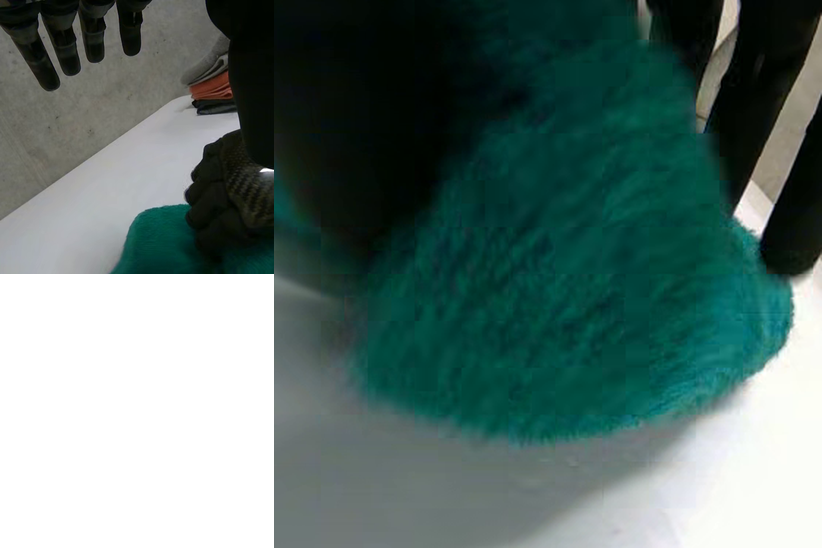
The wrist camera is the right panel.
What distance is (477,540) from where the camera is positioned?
0.109 metres

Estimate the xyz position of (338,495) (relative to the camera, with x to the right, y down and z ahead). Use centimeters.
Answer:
(-3.6, 3.8, 10.1)

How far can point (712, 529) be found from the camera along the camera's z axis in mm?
152

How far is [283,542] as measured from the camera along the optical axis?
9.1 centimetres

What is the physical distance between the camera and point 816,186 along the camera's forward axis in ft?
0.381

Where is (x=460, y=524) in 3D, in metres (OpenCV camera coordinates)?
(-0.016, 0.048, 0.110)

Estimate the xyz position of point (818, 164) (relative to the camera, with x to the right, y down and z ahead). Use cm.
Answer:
(5.6, -2.3, 11.5)

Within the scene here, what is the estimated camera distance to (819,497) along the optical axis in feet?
0.677

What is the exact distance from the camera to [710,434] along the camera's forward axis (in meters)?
0.189

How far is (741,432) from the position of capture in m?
0.203

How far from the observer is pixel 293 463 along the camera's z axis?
3.99 inches

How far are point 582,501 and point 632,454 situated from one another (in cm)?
2.8

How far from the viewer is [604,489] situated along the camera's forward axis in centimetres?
13.9
